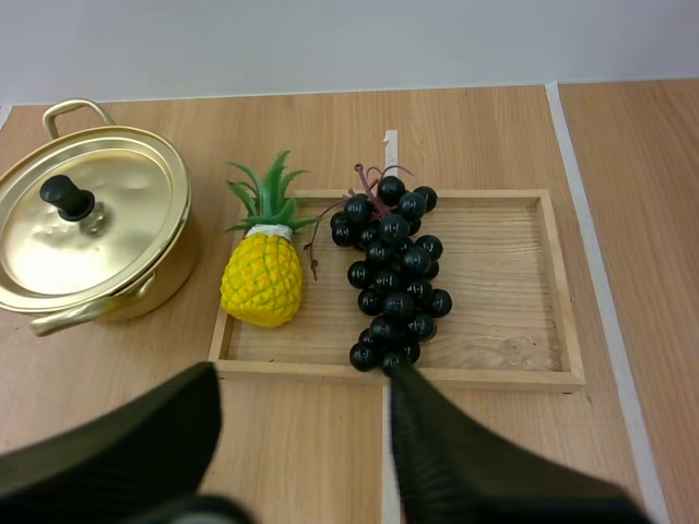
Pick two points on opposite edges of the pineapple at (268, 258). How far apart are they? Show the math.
Real span ≈ 12.4 cm
Opposite edges: (264, 325), (275, 160)
Apparent span = sqrt((275 - 264)^2 + (325 - 160)^2) = 165 px
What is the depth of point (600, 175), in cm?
37.8
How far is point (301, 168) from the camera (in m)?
0.412
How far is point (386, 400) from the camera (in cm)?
30.5
